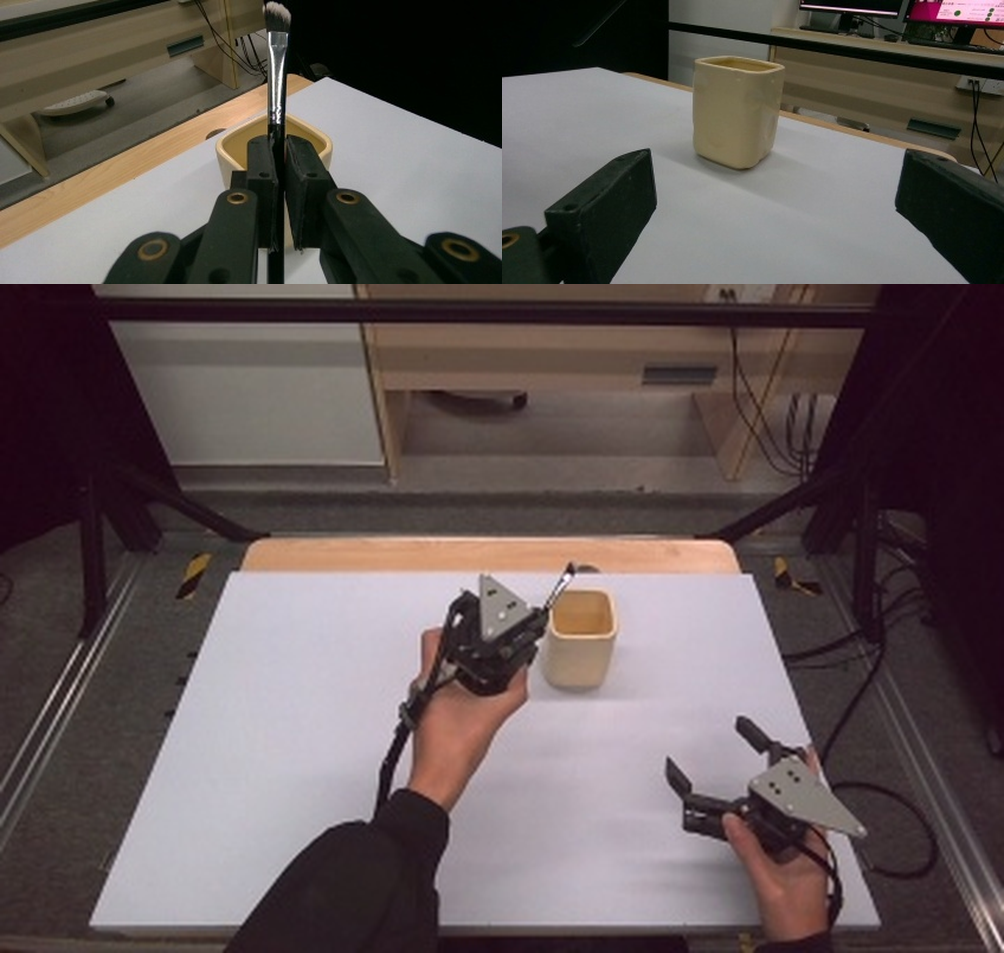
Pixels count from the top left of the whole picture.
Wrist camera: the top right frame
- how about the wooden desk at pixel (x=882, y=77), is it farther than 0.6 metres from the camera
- Yes.
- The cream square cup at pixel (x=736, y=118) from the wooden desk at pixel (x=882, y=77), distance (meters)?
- Around 1.270 metres.
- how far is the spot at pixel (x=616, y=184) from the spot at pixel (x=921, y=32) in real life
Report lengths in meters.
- Around 2.066 metres.
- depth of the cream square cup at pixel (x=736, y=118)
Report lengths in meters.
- Around 0.255 metres.
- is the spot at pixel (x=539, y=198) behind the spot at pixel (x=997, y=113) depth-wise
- No.
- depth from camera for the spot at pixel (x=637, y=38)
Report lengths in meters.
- Around 1.240 metres.
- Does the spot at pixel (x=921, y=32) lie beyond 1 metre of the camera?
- Yes.
